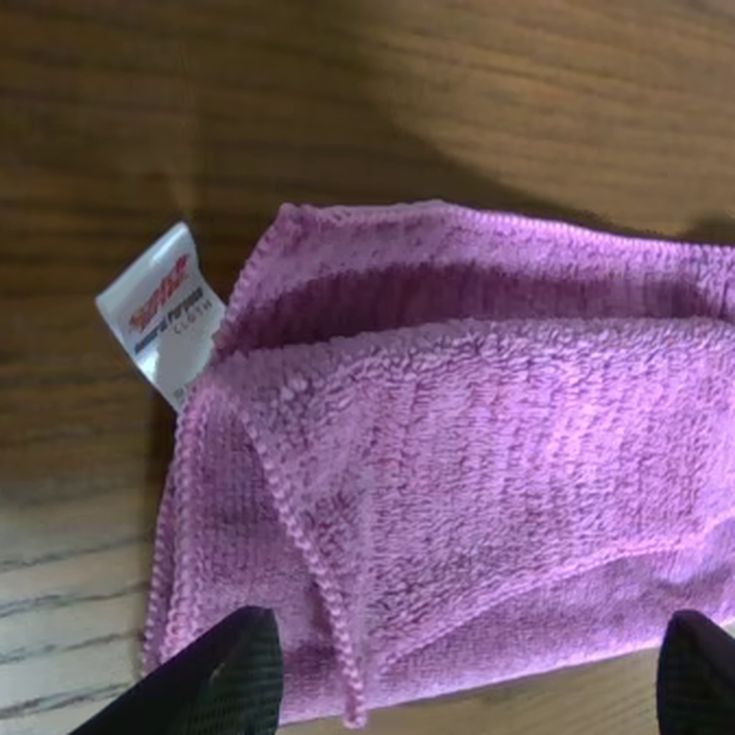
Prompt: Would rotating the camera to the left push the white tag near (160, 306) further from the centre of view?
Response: No

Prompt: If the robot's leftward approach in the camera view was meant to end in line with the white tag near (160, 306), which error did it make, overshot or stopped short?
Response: Stopped short

